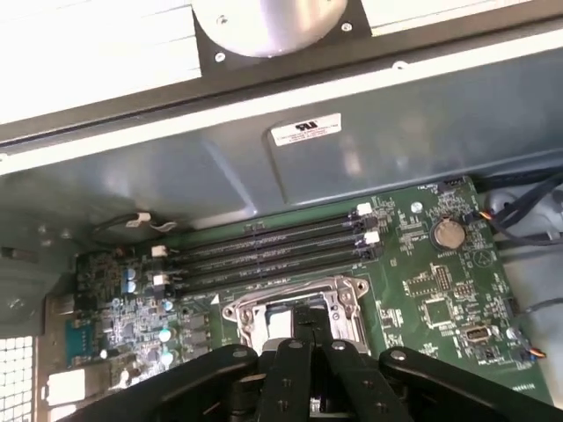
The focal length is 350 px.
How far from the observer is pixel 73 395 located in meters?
0.21

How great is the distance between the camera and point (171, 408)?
0.09 metres

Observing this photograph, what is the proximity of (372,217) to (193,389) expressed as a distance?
0.17 metres

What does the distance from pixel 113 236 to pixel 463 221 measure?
241 mm

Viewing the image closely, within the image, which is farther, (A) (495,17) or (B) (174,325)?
(B) (174,325)

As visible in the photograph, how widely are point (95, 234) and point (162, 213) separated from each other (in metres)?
0.04

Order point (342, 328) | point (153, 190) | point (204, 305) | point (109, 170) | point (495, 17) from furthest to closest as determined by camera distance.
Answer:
point (204, 305) > point (342, 328) > point (153, 190) > point (109, 170) > point (495, 17)

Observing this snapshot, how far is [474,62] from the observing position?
0.11 meters

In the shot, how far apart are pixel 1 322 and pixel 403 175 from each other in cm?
25.6

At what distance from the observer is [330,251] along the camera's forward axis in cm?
24.3

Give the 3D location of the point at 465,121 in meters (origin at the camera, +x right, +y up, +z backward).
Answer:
(0.092, 0.047, -0.172)

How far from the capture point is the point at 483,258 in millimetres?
235

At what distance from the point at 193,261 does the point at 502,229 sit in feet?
0.72

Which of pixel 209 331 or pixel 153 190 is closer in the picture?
pixel 153 190

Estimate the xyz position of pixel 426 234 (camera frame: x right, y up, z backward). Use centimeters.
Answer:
(10.1, -1.3, -24.3)

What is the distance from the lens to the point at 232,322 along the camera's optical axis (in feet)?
0.79

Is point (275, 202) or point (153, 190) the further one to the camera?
point (275, 202)

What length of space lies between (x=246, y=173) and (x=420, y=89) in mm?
92

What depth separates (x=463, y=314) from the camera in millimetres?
228

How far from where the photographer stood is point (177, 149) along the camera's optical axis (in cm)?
15.0

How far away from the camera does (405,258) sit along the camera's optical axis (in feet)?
0.79

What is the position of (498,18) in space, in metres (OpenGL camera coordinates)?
(0.069, 0.063, -0.110)

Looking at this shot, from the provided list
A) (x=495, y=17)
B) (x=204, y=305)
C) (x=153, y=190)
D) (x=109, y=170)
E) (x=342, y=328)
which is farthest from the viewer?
(x=204, y=305)
